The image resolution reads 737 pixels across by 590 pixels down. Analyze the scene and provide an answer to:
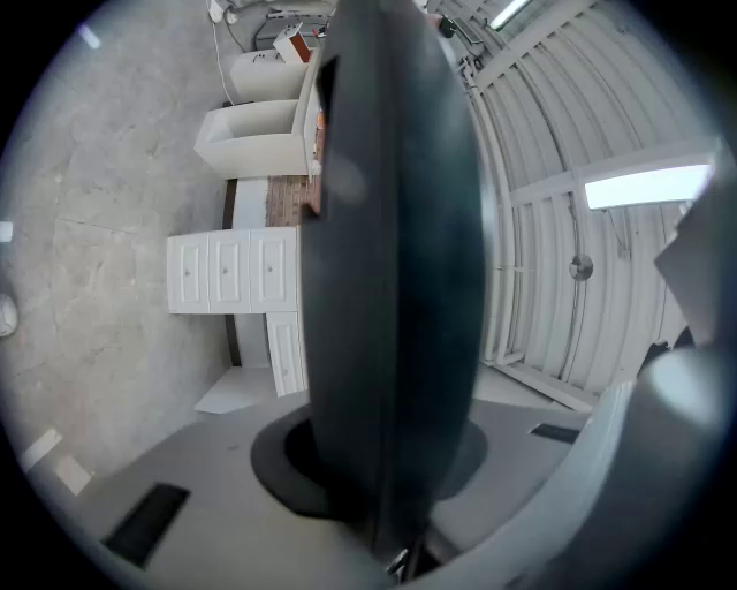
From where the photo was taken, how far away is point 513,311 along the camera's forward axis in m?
1.49

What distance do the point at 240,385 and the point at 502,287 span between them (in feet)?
7.81

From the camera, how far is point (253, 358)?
1.27 metres

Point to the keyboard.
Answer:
[392, 266]

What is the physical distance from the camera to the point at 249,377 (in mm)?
1133

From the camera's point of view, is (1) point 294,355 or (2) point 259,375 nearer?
(1) point 294,355

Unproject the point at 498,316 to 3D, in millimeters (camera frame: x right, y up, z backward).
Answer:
(1304, -215, -1494)

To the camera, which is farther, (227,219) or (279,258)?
(227,219)

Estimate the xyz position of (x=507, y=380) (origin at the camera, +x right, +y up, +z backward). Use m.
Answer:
(1.396, -0.860, -1.357)

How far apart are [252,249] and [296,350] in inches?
19.82

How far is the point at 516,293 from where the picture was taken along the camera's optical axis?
1449 mm

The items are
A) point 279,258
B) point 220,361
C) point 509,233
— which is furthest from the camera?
point 509,233

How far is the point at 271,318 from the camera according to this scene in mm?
720

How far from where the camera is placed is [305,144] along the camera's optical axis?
0.83 metres

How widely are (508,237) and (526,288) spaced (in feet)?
1.74

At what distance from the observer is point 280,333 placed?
28.95 inches

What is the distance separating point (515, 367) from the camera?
4.539ft

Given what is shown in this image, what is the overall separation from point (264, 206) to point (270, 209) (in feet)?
0.17
